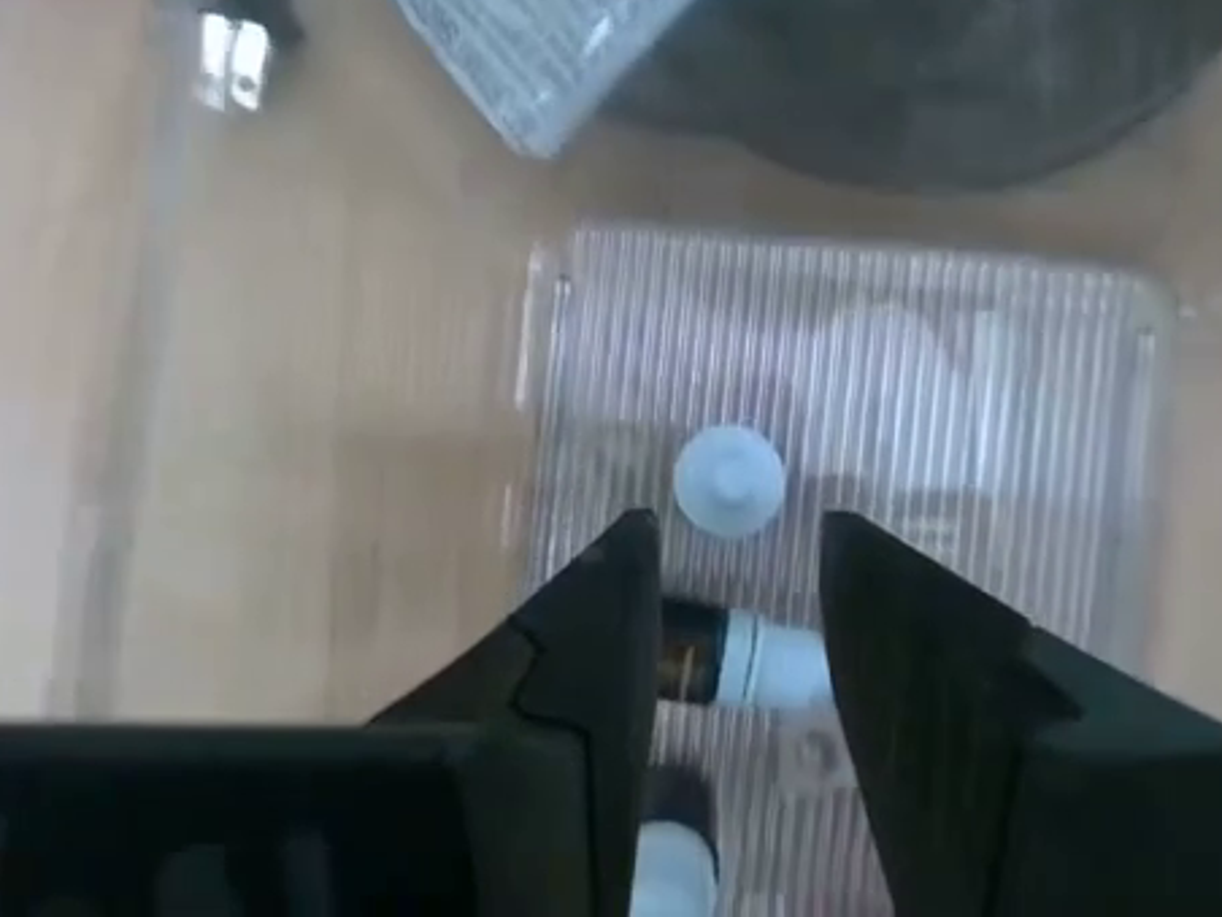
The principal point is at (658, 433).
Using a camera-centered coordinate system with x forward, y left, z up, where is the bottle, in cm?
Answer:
(15.2, -1.6, -4.1)
